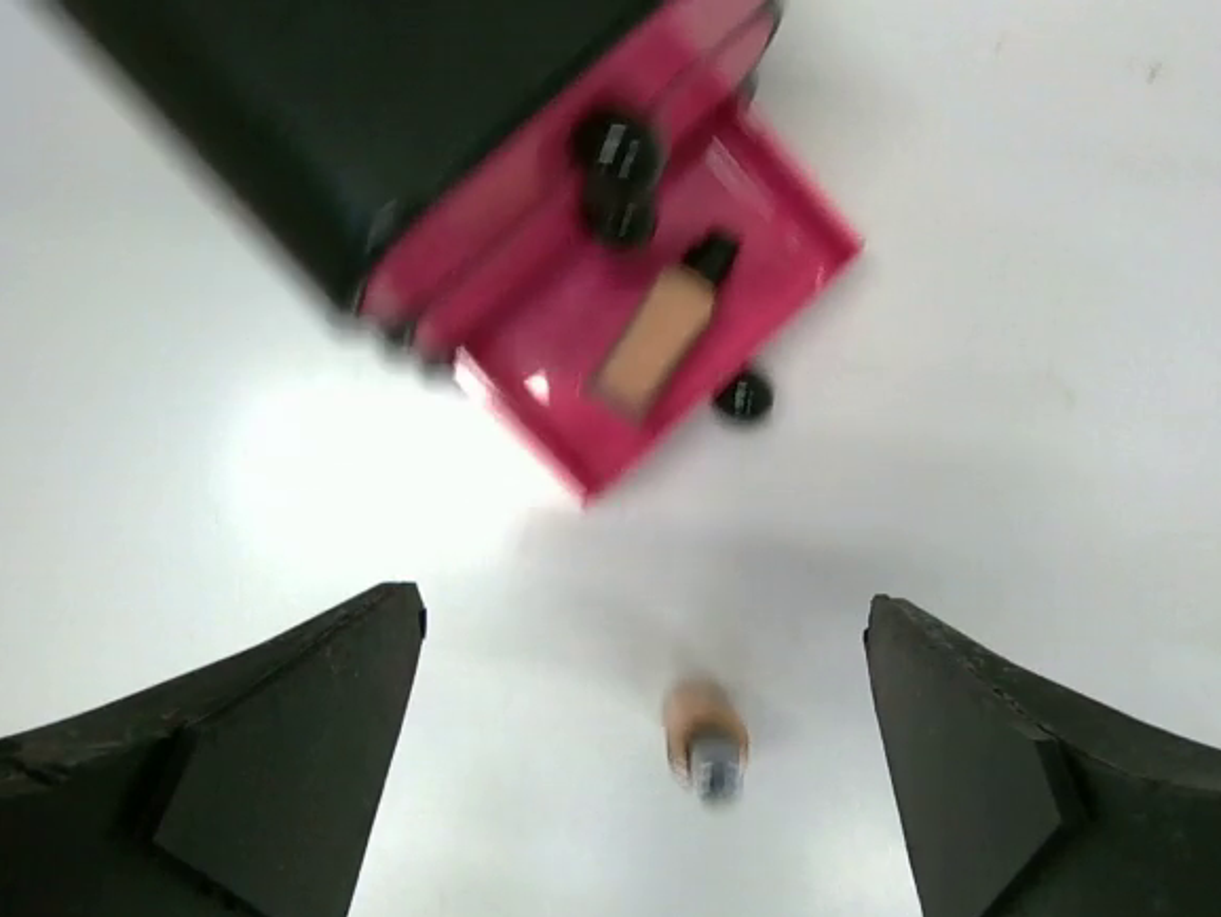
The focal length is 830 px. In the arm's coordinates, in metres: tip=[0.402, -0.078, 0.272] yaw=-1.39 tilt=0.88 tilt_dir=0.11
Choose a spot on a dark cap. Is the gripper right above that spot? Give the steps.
Dark cap: pixel (710, 258)
Going straight down, the gripper lands at: (613, 548)
Gap right in the image ≈ 0.041 m
Gap up in the image ≈ 0.131 m
Image right, in the arm's axes = (cos(yaw), sin(yaw)) = (cos(-1.39), sin(-1.39)) = (0.180, -0.984)
Image up, in the arm's axes = (-sin(yaw), cos(yaw)) = (0.984, 0.180)
Move = gap right · image right + gap up · image up = 0.041 · (0.180, -0.984) + 0.131 · (0.984, 0.180) = (0.136, -0.017) m
Goal = tip + move = (0.402, -0.078) + (0.136, -0.017) = (0.538, -0.095) m
Length of the move = √(0.136² + (-0.017)²) = 0.137 m
Lined up (within 0.02 m)? 0.137 ≥ 0.02, so no
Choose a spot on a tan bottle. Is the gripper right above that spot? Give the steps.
Tan bottle: pixel (674, 315)
Going straight down, the gripper lands at: (613, 548)
Gap right in the image ≈ 0.025 m
Gap up in the image ≈ 0.104 m
Image right, in the arm's axes = (cos(yaw), sin(yaw)) = (cos(-1.39), sin(-1.39)) = (0.180, -0.984)
Image up, in the arm's axes = (-sin(yaw), cos(yaw)) = (0.984, 0.180)
Move = gap right · image right + gap up · image up = 0.025 · (0.180, -0.984) + 0.104 · (0.984, 0.180) = (0.107, -0.006) m
Goal = tip + move = (0.402, -0.078) + (0.107, -0.006) = (0.509, -0.084) m
Length of the move = √(0.107² + (-0.006)²) = 0.107 m
Lined up (within 0.02 m)? 0.107 ≥ 0.02, so no
